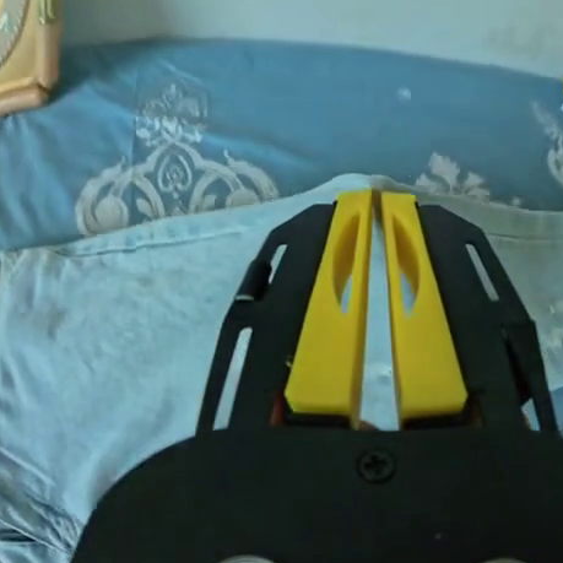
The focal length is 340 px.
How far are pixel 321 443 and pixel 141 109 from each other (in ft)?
1.97

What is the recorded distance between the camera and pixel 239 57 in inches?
23.01

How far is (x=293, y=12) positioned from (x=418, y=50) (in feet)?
1.11

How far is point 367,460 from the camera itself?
0.06m

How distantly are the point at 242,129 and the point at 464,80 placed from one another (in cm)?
56.8

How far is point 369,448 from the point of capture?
0.06 m

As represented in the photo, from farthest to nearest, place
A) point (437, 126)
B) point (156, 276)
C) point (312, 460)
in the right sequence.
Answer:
point (437, 126) > point (156, 276) > point (312, 460)

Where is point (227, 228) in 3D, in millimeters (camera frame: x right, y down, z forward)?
(-73, -68, 463)

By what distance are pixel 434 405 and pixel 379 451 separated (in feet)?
0.05

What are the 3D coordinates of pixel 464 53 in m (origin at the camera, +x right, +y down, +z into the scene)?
(0.457, -0.590, 0.670)

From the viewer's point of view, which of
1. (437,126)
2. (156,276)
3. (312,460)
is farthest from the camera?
(437,126)

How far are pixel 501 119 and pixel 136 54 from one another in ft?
2.66

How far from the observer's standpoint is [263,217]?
469mm

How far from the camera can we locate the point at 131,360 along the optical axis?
39.4 cm

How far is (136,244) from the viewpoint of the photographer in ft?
1.45

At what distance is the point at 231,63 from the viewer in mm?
576

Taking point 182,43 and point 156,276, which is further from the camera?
point 182,43

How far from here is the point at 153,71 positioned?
54.9 cm

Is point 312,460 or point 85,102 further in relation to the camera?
point 85,102

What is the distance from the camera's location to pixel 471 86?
0.64 meters

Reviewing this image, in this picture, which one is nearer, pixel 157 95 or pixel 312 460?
pixel 312 460

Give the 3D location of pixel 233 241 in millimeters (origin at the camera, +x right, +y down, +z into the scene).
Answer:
(-64, -51, 458)

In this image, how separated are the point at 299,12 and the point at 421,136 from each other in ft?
1.23
